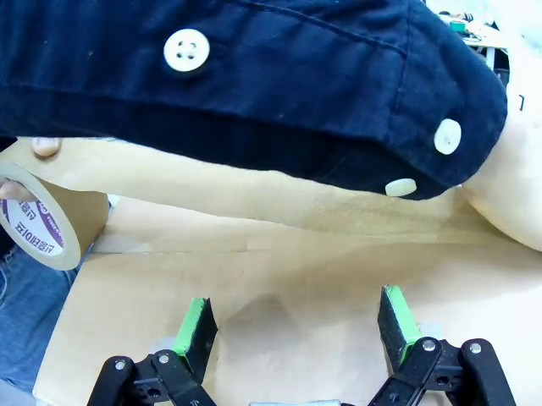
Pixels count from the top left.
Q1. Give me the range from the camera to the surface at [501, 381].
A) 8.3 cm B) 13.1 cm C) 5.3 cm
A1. A

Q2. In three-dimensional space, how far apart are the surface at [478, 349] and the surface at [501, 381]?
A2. 2.1 cm

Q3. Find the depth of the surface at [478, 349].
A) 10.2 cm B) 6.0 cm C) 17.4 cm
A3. A

